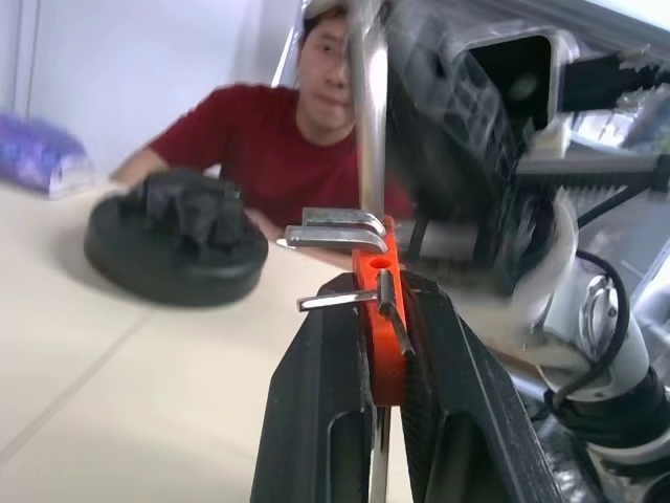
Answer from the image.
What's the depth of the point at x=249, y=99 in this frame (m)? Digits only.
0.839
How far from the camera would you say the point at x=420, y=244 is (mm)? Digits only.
128
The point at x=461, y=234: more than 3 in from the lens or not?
yes
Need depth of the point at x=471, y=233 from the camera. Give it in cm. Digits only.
12.4
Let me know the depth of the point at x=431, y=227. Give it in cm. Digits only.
12.8
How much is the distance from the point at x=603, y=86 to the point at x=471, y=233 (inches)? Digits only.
3.3
